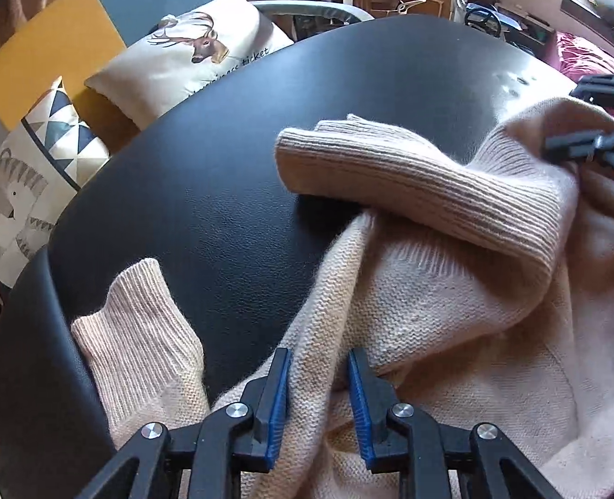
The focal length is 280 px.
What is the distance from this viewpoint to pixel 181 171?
24.8cm

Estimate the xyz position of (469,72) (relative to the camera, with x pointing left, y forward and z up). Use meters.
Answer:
(-0.230, 0.305, 0.269)

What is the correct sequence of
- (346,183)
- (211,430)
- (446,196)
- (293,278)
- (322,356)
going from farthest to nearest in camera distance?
(293,278) > (346,183) > (446,196) > (322,356) > (211,430)

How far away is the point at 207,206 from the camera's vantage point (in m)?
0.23

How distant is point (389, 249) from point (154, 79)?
26.19 inches

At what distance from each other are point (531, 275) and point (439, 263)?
0.05m

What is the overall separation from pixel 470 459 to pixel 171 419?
0.14m

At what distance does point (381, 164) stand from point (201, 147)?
19.9 centimetres

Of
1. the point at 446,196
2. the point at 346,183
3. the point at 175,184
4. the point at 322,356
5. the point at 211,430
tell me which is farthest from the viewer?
the point at 175,184

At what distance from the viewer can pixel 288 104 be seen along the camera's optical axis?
0.28 meters

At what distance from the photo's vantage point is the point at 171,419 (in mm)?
120

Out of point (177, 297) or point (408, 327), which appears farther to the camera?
point (177, 297)

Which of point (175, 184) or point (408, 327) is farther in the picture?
point (175, 184)

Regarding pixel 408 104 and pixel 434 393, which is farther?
pixel 408 104

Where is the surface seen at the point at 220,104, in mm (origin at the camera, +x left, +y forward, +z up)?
(103, 295, 174)

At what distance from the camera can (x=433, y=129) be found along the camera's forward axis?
248mm

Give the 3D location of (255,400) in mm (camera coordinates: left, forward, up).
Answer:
(17, 82, -49)

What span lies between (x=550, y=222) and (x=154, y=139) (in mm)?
365

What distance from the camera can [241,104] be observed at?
0.950 ft

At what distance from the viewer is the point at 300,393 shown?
3.68 inches

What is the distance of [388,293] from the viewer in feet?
0.40

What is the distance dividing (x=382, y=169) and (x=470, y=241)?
5.7 centimetres

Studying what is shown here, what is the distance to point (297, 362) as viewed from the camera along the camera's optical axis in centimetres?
10.0
